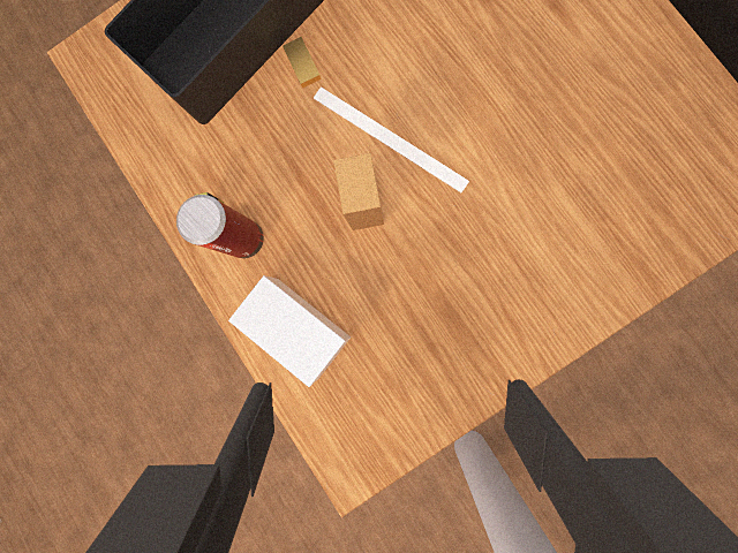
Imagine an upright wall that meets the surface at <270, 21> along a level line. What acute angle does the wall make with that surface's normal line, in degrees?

About 90 deg.

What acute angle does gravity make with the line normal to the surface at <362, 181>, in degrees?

About 0 deg.

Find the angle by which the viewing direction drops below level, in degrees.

About 84 deg.

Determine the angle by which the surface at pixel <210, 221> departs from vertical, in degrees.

About 90 deg.

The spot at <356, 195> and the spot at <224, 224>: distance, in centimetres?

About 14.3 centimeters.

